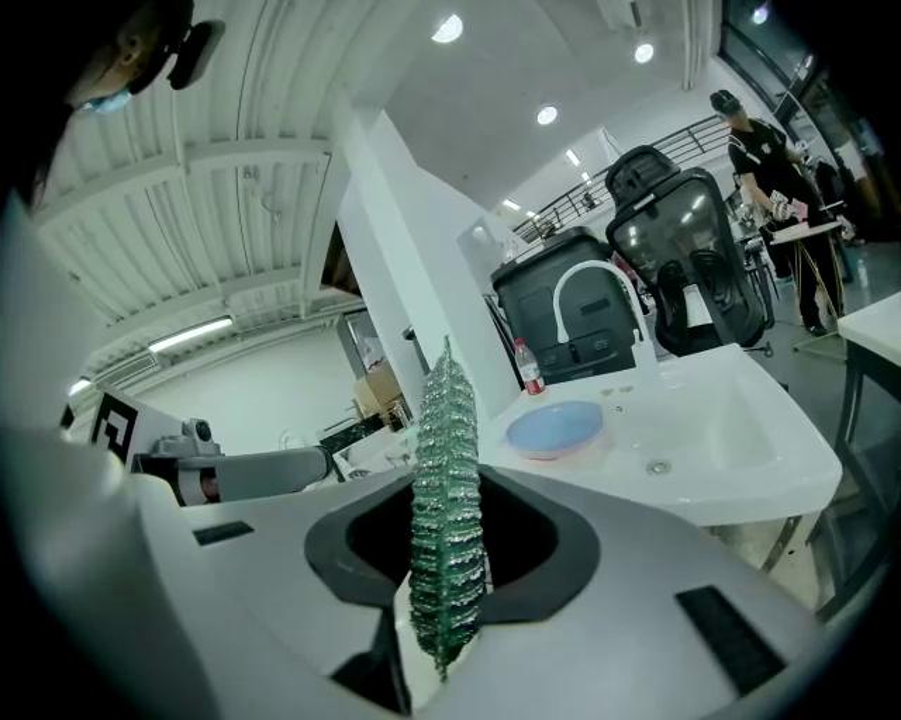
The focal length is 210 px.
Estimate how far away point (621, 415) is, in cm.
41.9
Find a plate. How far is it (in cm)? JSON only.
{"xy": [553, 428], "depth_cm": 52.7}
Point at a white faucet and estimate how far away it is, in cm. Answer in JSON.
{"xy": [645, 357], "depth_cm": 42.4}
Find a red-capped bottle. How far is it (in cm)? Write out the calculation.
Location: (530, 367)
Opposite edges: (517, 340), (537, 392)
Size in the image = sqrt((537 - 517)^2 + (392 - 340)^2) = 56 px
Actual size: about 18.6 cm
Distance from the camera = focal length * actual size / size in the image = 210 * 18.6 / 56 = 69.8 cm
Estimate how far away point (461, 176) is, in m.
4.16
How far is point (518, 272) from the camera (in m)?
0.89
